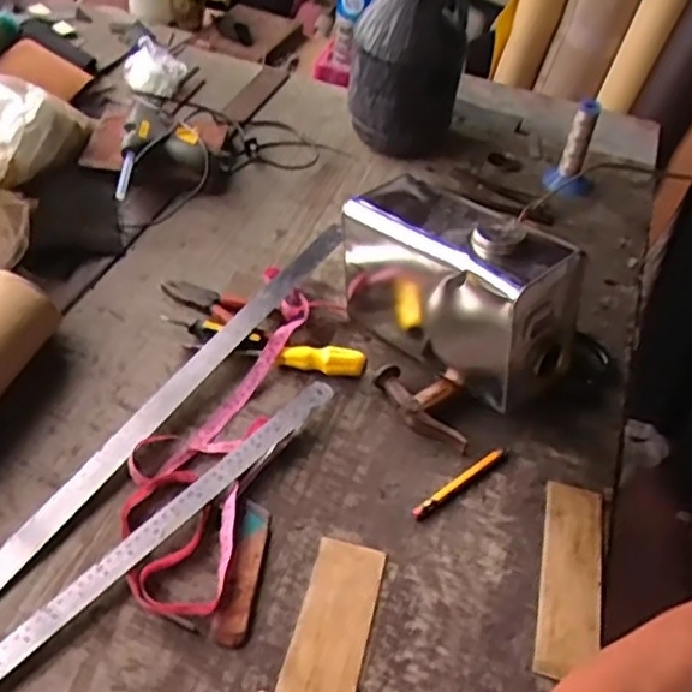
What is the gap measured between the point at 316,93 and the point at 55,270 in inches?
22.99

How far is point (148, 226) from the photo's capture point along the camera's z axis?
100.2 cm

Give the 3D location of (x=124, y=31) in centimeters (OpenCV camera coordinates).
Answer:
(-39.5, -56.0, 135.5)

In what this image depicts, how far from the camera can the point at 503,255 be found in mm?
720

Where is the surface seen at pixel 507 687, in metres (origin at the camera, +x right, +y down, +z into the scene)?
(0.131, 0.278, 0.647)

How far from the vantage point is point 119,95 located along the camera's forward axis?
1.20m

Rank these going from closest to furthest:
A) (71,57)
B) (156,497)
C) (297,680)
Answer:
1. (297,680)
2. (156,497)
3. (71,57)

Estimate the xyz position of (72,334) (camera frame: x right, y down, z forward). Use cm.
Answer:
(-31.1, -1.3, 87.6)

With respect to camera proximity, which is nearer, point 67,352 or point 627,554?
point 67,352

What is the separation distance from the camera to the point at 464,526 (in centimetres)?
74.8

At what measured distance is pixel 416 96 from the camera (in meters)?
1.11

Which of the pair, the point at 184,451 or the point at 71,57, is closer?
the point at 184,451

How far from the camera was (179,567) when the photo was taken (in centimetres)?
69.2

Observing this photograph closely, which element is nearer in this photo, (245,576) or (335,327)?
(245,576)

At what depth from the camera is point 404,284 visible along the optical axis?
908 millimetres

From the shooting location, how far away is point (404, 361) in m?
0.88

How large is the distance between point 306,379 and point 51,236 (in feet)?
1.29

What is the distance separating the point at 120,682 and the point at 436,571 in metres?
0.28

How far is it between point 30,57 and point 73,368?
25.20 inches

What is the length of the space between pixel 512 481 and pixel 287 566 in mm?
243

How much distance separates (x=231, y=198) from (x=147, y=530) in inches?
20.33

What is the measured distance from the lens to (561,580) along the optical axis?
0.70 metres

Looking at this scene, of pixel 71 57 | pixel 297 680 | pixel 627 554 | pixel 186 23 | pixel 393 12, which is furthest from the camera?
pixel 627 554
